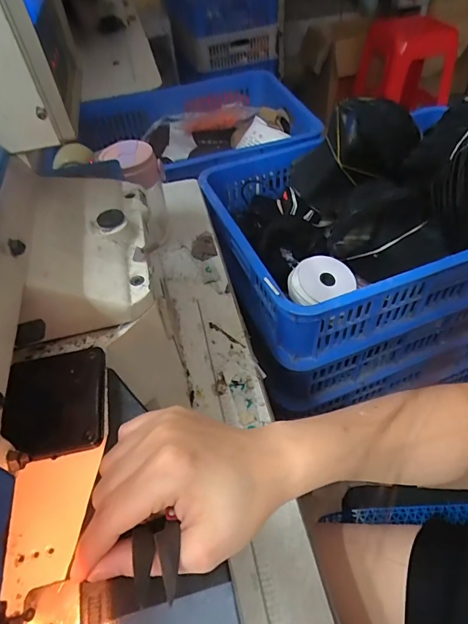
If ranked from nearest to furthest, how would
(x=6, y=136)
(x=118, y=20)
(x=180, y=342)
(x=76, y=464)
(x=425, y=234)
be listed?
(x=76, y=464) → (x=6, y=136) → (x=180, y=342) → (x=425, y=234) → (x=118, y=20)

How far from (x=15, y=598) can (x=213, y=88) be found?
1.135 m

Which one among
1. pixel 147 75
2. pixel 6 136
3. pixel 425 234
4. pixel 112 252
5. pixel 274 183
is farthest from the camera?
pixel 147 75

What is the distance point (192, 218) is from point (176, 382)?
31.3 centimetres

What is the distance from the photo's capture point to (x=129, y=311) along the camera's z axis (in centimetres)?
31.3

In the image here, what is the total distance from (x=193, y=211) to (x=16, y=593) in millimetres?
596

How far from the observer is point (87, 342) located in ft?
1.018

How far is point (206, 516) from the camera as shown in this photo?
0.198 meters

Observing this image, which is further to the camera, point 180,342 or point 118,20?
point 118,20

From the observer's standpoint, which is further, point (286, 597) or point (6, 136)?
point (286, 597)

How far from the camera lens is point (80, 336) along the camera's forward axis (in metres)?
0.314

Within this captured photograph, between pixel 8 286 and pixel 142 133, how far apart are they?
0.930 meters

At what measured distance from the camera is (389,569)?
1.462 feet

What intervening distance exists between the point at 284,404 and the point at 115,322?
0.509m

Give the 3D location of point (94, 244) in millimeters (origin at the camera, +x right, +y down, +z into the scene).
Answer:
(-119, -58, 338)

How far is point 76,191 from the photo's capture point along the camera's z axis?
37.0 centimetres

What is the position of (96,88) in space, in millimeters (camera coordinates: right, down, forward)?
(-425, -691, 1224)

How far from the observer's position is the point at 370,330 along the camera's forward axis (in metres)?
0.656

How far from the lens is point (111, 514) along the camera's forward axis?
0.620 feet

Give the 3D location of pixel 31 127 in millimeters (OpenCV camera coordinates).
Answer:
(-146, -133, 286)

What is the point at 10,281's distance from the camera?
0.847 feet

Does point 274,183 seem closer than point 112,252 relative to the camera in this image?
No

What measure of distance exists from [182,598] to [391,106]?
29.22 inches
